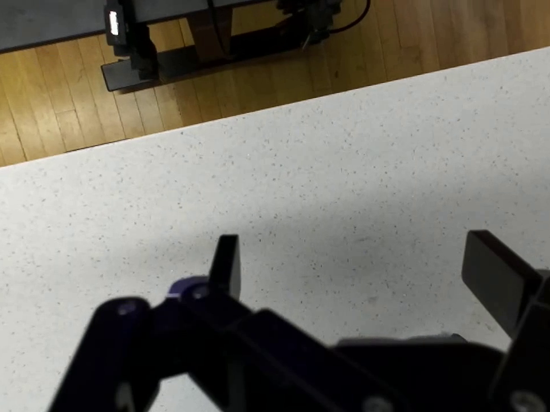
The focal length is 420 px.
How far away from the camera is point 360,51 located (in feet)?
3.91

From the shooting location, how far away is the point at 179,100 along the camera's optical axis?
118.3 centimetres

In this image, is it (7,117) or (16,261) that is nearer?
(16,261)

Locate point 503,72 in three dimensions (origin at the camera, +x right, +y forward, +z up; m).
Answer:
(0.244, 0.450, 0.143)

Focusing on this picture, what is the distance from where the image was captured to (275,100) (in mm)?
1194

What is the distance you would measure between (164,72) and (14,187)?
2.721ft

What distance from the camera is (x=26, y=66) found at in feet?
3.75

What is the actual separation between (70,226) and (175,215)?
105 mm

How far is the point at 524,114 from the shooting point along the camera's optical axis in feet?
1.51

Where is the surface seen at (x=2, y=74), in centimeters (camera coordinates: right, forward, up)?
(-74.5, 114.2, 35.9)

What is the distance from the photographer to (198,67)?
1.17 metres

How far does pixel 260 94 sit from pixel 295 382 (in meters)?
1.17

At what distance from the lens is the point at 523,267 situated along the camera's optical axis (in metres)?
0.13

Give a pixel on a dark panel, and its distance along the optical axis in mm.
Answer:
(6, 28), 521 mm

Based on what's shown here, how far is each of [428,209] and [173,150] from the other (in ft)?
0.93

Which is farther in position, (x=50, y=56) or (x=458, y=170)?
(x=50, y=56)

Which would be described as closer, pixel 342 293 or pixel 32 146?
pixel 342 293

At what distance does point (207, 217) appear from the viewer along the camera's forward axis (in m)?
0.44
